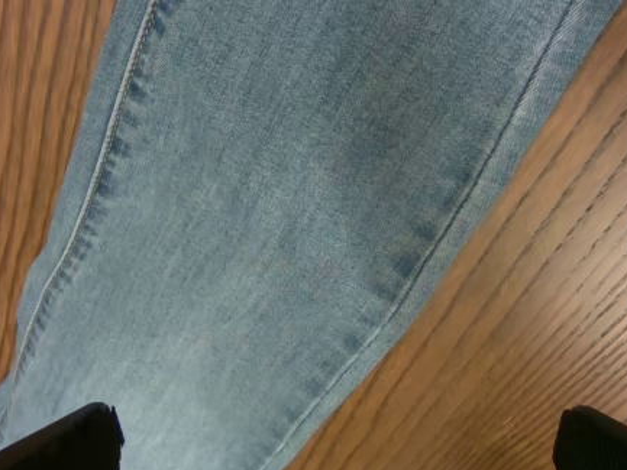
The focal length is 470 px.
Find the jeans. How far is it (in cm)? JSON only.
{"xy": [307, 132], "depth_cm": 17.8}
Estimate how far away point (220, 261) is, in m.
0.216
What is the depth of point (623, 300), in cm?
17.6
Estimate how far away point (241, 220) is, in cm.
20.3
